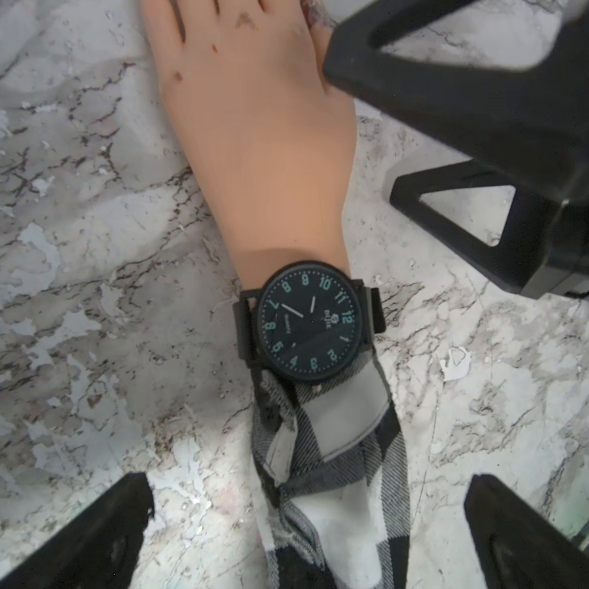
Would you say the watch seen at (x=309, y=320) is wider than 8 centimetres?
no
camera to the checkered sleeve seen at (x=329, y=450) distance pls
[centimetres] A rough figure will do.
From where the picture was taken, the checkered sleeve seen at (x=329, y=450) is about 12 centimetres away.
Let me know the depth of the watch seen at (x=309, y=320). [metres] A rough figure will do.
The distance from the camera to the watch seen at (x=309, y=320) is 0.12 metres.
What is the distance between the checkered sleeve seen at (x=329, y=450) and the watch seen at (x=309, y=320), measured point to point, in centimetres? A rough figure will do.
The estimated distance from the watch seen at (x=309, y=320) to the checkered sleeve seen at (x=329, y=450) is 4 centimetres.
